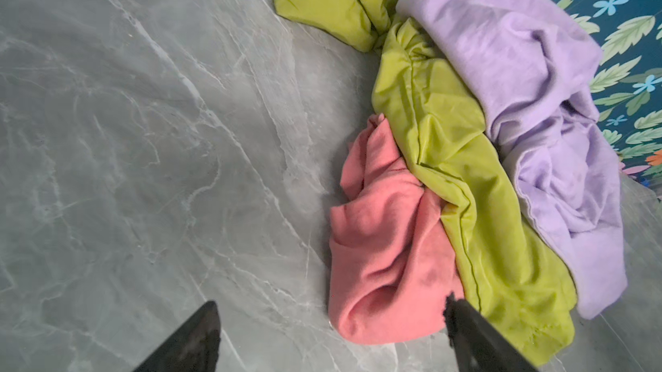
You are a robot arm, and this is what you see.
<question>If you guide a person sharing the camera's view toward the lilac cloth at <524, 57> by clock directions, with 12 straight ahead, is it closer to 3 o'clock or 9 o'clock?</question>
<answer>3 o'clock</answer>
<question>For someone behind the camera facing the same way, is the lilac cloth at <524, 57> on their left-hand side?</question>
<answer>no</answer>
